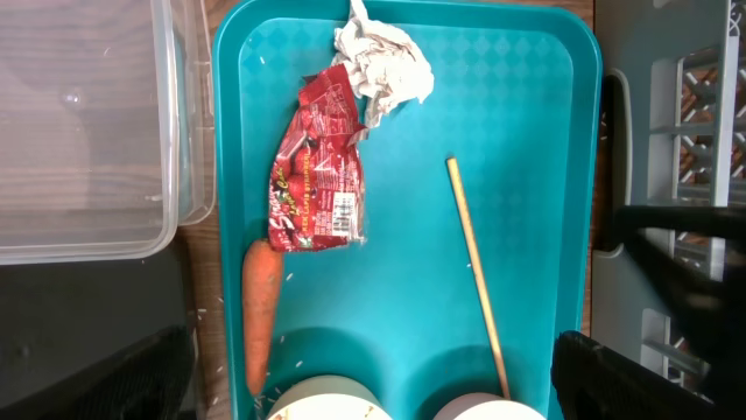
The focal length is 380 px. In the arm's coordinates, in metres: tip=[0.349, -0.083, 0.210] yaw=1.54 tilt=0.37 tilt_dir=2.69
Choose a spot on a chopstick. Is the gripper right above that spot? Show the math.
Chopstick: at (451, 162)
Going straight down, the gripper lands at: (333, 225)
Gap right in the image ~ 0.098 m
Gap up in the image ~ 0.047 m
Image right, in the arm's axes = (cos(yaw), sin(yaw)) = (cos(1.54), sin(1.54)) = (0.031, 1.000)
Image up, in the arm's axes = (-sin(yaw), cos(yaw)) = (-1.000, 0.031)
Move = gap right * image right + gap up * image up = 0.098 * (0.031, 1.000) + 0.047 * (-1.000, 0.031) = (-0.044, 0.099) m
Target = tip + move = (0.349, -0.083) + (-0.044, 0.099) = (0.305, 0.016) m
Distance to move = sqrt((-0.044)**2 + 0.099**2) = 0.108 m
Lined up (within 0.02 m)? 0.108 >= 0.02, so no
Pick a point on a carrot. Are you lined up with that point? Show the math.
Carrot: at (262, 260)
Going straight down, the gripper lands at: (333, 225)
Gap right in the image ~ -0.051 m
Gap up in the image ~ -0.026 m
Image right, in the arm's axes = (cos(yaw), sin(yaw)) = (cos(1.54), sin(1.54)) = (0.031, 1.000)
Image up, in the arm's axes = (-sin(yaw), cos(yaw)) = (-1.000, 0.031)
Move = gap right * image right + gap up * image up = -0.051 * (0.031, 1.000) + (-0.026) * (-1.000, 0.031) = (0.024, -0.052) m
Target = tip + move = (0.349, -0.083) + (0.024, -0.052) = (0.373, -0.135) m
Distance to move = sqrt(0.024**2 + (-0.052)**2) = 0.057 m
Lined up (within 0.02 m)? 0.057 >= 0.02, so no
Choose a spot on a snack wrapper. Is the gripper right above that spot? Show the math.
Snack wrapper: at (317, 186)
Going straight down, the gripper lands at: (333, 225)
Gap right in the image ~ -0.011 m
Gap up in the image ~ 0.029 m
Image right, in the arm's axes = (cos(yaw), sin(yaw)) = (cos(1.54), sin(1.54)) = (0.031, 1.000)
Image up, in the arm's axes = (-sin(yaw), cos(yaw)) = (-1.000, 0.031)
Move = gap right * image right + gap up * image up = -0.011 * (0.031, 1.000) + 0.029 * (-1.000, 0.031) = (-0.029, -0.010) m
Target = tip + move = (0.349, -0.083) + (-0.029, -0.010) = (0.320, -0.093) m
Distance to move = sqrt((-0.029)**2 + (-0.010)**2) = 0.031 m
Lined up (within 0.02 m)? 0.031 >= 0.02, so no
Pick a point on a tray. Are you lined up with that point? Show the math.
Tray: at (379, 324)
Going straight down, the gripper lands at: (333, 225)
Gap right in the image ~ 0.040 m
Gap up in the image ~ -0.091 m
Image right, in the arm's axes = (cos(yaw), sin(yaw)) = (cos(1.54), sin(1.54)) = (0.031, 1.000)
Image up, in the arm's axes = (-sin(yaw), cos(yaw)) = (-1.000, 0.031)
Move = gap right * image right + gap up * image up = 0.040 * (0.031, 1.000) + (-0.091) * (-1.000, 0.031) = (0.092, 0.037) m
Target = tip + move = (0.349, -0.083) + (0.092, 0.037) = (0.441, -0.046) m
Distance to move = sqrt(0.092**2 + 0.037**2) = 0.099 m
Lined up (within 0.02 m)? 0.099 >= 0.02, so no
